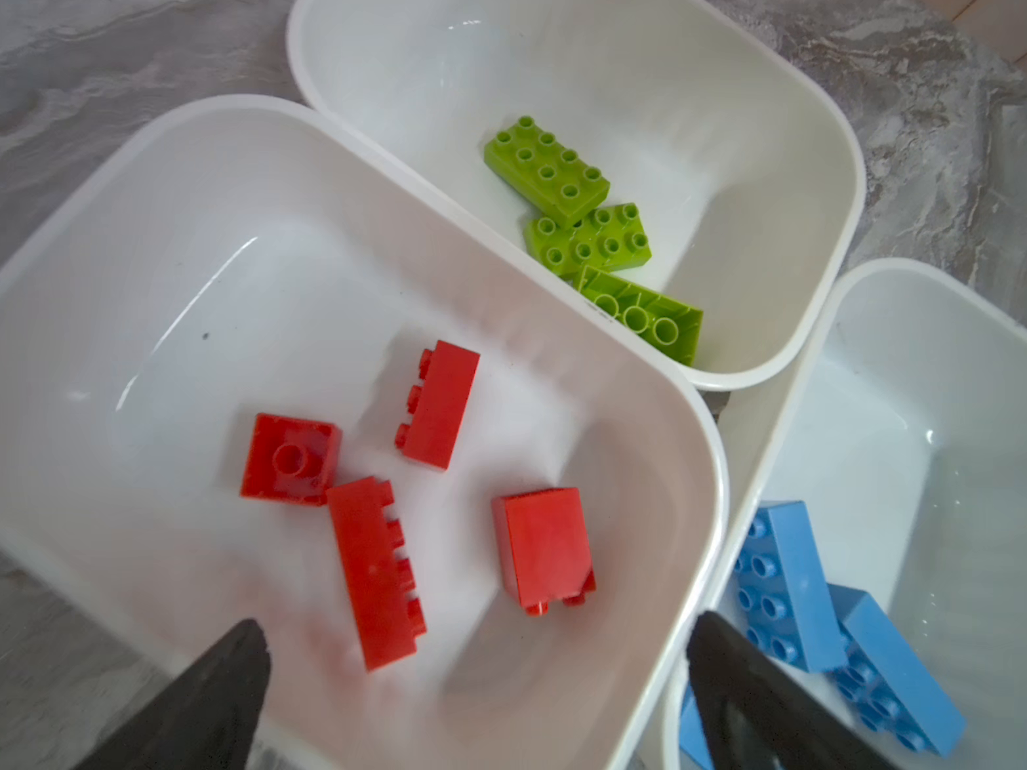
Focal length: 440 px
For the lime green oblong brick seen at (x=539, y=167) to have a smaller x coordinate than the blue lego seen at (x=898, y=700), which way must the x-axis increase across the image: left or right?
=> Right.
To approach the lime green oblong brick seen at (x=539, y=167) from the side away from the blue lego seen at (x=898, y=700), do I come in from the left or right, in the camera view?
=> Left.
